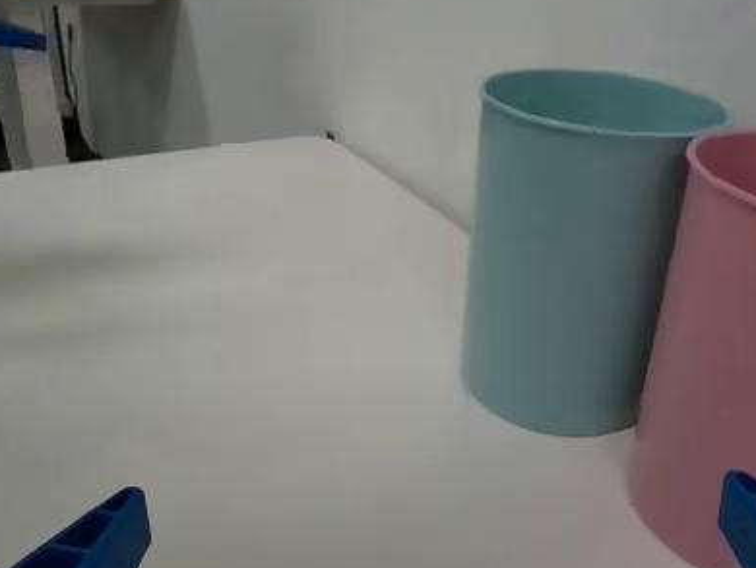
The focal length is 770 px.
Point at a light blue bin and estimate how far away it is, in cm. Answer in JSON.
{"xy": [578, 206], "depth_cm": 45.2}
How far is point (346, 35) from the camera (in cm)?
101.2
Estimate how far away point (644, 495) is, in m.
0.468
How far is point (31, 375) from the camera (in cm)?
55.4
